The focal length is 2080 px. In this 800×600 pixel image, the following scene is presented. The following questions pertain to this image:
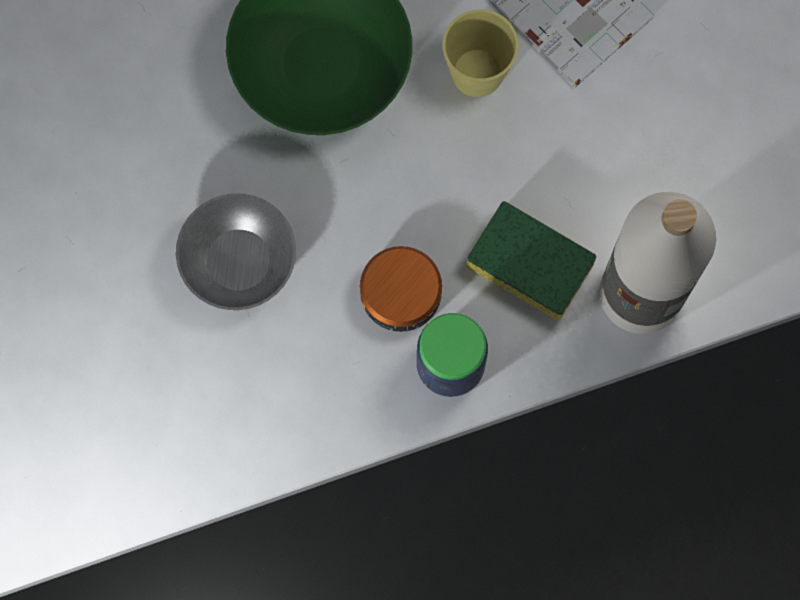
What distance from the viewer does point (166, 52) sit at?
222.8 cm

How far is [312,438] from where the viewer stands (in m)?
2.136

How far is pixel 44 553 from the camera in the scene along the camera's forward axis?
83.08 inches

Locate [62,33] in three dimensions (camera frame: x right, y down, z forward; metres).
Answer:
(-0.363, -0.286, 2.233)

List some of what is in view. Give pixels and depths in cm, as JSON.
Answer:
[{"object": "bottle", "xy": [656, 261], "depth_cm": 191.5}, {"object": "bowl", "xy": [319, 60], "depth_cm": 222.1}]

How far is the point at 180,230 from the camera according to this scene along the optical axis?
7.032 feet

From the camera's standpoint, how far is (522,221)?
2.150 metres

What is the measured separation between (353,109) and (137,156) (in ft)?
0.769

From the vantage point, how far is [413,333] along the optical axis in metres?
2.160

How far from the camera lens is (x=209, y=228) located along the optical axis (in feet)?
7.124

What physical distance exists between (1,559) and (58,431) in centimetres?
14.2

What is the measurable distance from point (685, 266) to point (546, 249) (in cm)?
25.3

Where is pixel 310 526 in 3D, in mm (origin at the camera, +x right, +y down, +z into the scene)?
(-117, 297, 2725)

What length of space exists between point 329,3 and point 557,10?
0.802 ft

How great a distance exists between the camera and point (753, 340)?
2.779 m
